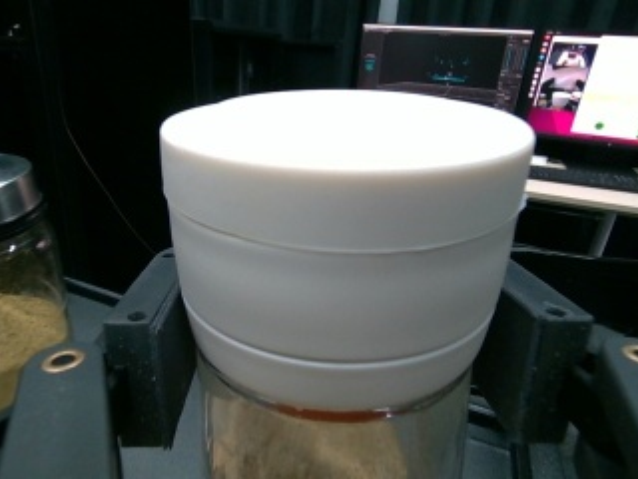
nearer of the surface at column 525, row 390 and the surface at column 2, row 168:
the surface at column 525, row 390
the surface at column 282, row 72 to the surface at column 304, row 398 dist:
81.5 inches
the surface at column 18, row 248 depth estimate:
5.6 inches
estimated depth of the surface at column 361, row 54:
74.2 inches
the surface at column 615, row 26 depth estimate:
62.1 inches
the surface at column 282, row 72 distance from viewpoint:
77.7 inches
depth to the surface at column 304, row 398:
2.5 inches
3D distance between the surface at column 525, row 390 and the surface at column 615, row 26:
77.0 inches
